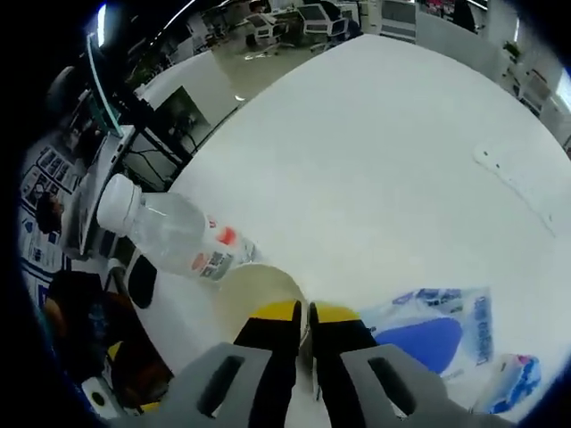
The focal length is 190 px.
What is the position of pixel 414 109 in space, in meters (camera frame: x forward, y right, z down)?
(0.251, 0.196, -0.193)

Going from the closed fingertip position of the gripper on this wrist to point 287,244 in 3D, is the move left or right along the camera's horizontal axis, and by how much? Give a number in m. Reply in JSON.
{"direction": "left", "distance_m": 0.029}

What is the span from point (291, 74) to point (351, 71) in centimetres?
14.9

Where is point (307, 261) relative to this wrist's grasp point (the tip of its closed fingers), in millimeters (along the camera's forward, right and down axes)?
(68, -7, -10)

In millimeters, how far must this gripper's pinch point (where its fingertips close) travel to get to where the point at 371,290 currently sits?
72

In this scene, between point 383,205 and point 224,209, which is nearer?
point 383,205

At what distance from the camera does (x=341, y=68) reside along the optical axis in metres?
0.344

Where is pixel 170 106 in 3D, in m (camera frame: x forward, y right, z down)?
(1.114, -1.145, -0.964)

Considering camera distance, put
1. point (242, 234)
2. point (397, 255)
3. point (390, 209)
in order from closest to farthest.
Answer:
point (397, 255)
point (390, 209)
point (242, 234)

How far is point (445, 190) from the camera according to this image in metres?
0.190

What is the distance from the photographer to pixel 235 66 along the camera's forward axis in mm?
2424

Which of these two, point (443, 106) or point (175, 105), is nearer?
point (443, 106)

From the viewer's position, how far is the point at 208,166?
290 millimetres

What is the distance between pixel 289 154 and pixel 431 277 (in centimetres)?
23.8

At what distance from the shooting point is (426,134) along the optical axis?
22.7 centimetres

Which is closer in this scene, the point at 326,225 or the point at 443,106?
the point at 326,225

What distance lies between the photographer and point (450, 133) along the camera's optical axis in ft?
0.720

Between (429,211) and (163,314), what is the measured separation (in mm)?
394

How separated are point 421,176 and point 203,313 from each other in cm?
32.8

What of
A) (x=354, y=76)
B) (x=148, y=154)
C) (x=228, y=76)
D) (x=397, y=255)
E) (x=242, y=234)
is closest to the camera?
(x=397, y=255)

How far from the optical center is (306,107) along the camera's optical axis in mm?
295

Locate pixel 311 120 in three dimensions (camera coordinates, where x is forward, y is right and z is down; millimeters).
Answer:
(277, 13, -158)

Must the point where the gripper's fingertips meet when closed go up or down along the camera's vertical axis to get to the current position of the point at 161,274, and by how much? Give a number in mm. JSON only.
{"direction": "down", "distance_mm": 34}

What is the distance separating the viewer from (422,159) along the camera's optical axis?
21.3 cm

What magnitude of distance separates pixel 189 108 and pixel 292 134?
1.674m

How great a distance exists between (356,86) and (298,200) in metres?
0.274

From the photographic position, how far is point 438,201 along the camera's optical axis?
7.39 inches
